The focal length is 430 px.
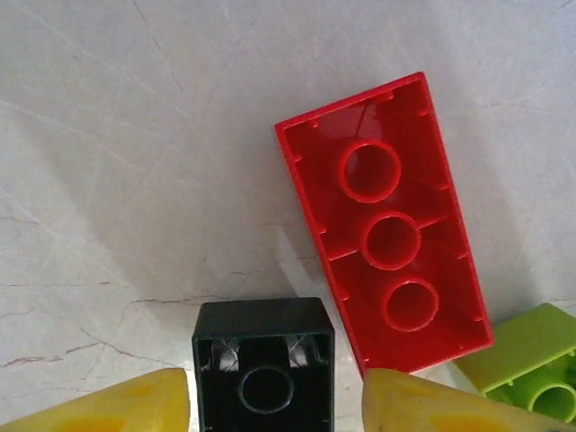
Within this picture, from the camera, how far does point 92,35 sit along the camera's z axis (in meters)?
0.099

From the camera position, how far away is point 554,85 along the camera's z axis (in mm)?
112

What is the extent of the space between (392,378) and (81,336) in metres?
0.083

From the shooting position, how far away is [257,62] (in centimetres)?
10.4

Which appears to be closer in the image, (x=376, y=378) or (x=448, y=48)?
(x=376, y=378)

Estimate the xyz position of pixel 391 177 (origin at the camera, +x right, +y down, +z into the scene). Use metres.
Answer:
(0.022, -0.008, 0.091)

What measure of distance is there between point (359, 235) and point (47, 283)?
8.2 centimetres

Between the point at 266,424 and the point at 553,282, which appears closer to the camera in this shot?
the point at 266,424

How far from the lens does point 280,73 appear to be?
0.345ft

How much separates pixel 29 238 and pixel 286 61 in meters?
0.079

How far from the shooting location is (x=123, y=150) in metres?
0.105

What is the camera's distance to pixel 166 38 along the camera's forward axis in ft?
0.332

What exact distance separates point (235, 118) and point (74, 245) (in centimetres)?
5.3

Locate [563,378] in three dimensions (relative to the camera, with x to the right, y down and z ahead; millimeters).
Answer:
(71, 42, 110)

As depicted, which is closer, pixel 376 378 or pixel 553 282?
pixel 376 378

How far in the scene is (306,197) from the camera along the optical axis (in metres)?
0.096

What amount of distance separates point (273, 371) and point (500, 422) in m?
0.047

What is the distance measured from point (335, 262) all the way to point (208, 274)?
0.036 m

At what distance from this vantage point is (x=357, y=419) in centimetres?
12.7

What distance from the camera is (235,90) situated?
10.5cm

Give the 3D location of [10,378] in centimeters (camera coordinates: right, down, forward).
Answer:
(-7.8, 4.5, 11.4)
